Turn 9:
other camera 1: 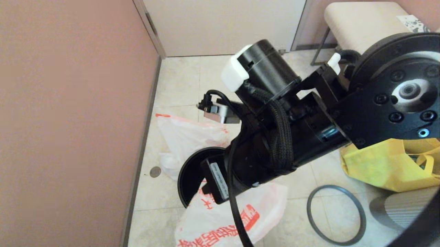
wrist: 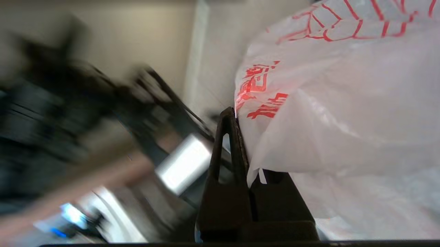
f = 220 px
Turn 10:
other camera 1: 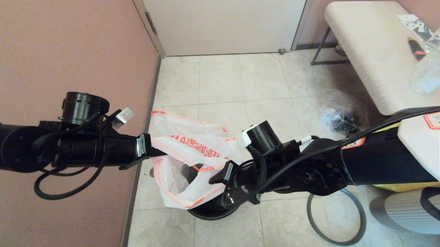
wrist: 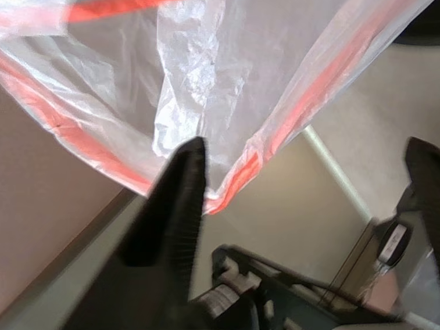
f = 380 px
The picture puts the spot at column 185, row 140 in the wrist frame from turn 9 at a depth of 46.1cm.
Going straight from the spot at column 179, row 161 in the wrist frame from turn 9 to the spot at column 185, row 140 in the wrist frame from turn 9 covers 4.7cm.
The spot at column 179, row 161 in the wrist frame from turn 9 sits 45.8cm from the camera.
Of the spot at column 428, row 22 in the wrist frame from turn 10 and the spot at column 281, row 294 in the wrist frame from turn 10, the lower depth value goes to the spot at column 428, row 22 in the wrist frame from turn 10.
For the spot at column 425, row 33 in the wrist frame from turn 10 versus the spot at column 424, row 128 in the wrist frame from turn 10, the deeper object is the spot at column 424, row 128 in the wrist frame from turn 10.
